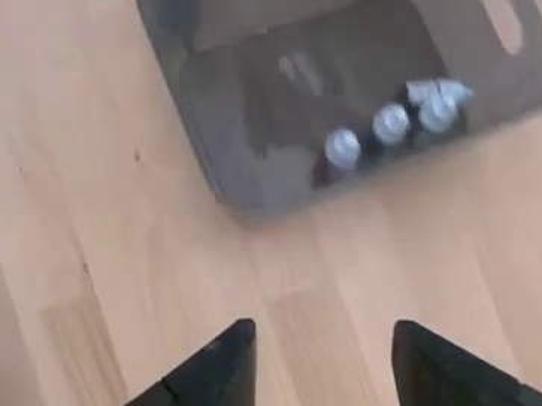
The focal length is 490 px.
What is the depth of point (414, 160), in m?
0.32
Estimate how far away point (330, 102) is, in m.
0.32
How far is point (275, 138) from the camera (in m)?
0.32
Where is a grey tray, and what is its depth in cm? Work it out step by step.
Location: (284, 69)
Edges: (178, 108), (536, 108)
Size in the image = 536 - 178 = 358 px
Real size ~ 24.6 cm
Depth = focal length * real size / size in the image = 490 * 24.6 / 358 = 33.7 cm
